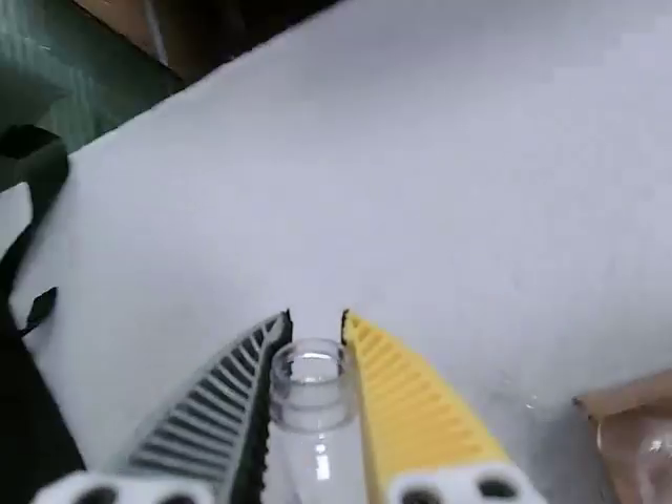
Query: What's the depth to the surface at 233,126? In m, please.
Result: 0.349 metres
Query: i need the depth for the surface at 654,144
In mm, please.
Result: 265 millimetres
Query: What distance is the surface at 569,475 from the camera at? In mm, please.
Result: 250 millimetres
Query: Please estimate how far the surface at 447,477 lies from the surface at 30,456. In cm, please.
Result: 34.9 centimetres
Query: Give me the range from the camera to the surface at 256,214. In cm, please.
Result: 33.2 centimetres
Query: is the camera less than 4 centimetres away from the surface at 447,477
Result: Nope
